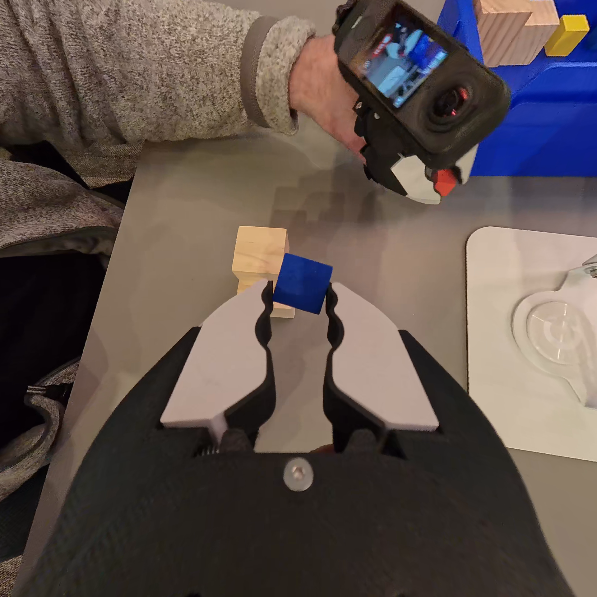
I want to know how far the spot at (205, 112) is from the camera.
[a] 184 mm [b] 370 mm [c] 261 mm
c
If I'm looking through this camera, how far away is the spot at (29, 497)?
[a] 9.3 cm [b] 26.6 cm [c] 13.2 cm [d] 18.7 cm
b
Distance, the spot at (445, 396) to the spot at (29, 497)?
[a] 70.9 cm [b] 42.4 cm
b
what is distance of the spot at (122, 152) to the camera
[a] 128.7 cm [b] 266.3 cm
a
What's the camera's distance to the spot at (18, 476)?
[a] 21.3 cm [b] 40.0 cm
a
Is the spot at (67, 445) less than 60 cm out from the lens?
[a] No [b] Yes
b
